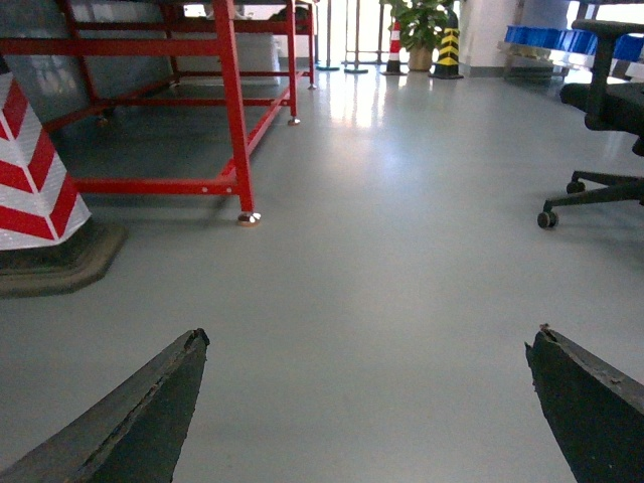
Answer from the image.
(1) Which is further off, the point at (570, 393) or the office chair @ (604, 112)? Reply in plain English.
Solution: Between the point at (570, 393) and the office chair @ (604, 112), the object deeper in the scene is the office chair @ (604, 112).
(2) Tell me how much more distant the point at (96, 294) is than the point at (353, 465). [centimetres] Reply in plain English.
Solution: With the point at (353, 465) set to zero depth, the point at (96, 294) sits at 38.0 cm.
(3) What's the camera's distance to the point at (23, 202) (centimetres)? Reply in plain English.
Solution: The point at (23, 202) lies at roughly 101.4 cm from the camera.
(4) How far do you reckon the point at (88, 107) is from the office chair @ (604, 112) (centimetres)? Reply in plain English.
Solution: The point at (88, 107) and the office chair @ (604, 112) sit about 271.0 cm from each other.
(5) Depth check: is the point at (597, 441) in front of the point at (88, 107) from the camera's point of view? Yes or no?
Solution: yes
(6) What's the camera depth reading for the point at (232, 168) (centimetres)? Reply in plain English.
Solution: The camera sees the point at (232, 168) at a depth of 148.3 cm.
